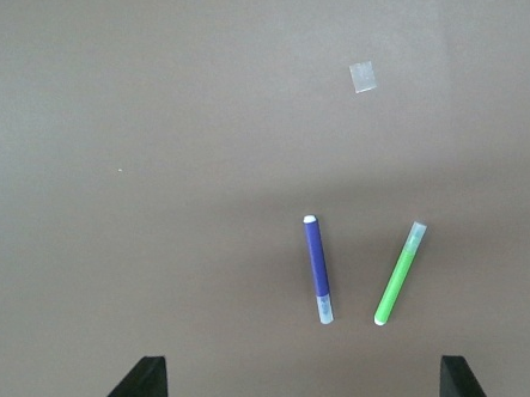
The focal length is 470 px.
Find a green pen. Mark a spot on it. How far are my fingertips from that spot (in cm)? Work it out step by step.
Where the fingertips would meet: pixel (304, 366), depth: about 16.4 cm
Green pen: pixel (416, 233), depth: about 53.3 cm
Ahead = object depth - fingertip depth = 53.3 - 16.4 = 36.9 cm
Right of the fingertips: about 10.6 cm
Down from the fingertips: about -1.4 cm
Total distance = sqrt(ahead^2 + right^2 + down^2) = sqrt(36.9^2 + 10.6^2 + (-1.4)^2) = 38.4 cm
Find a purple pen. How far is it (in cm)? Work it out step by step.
Location: (310, 221)
Edge pixels: (309, 215), (328, 323)
Apparent span = sqrt((328 - 309)^2 + (323 - 215)^2) = 110 px
Real span: about 13.7 cm
Depth = focal length * real span / apparent span = 470 * 13.7 / 110 = 58.5 cm
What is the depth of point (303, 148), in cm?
53.0
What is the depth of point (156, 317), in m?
0.580
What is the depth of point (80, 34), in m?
0.521
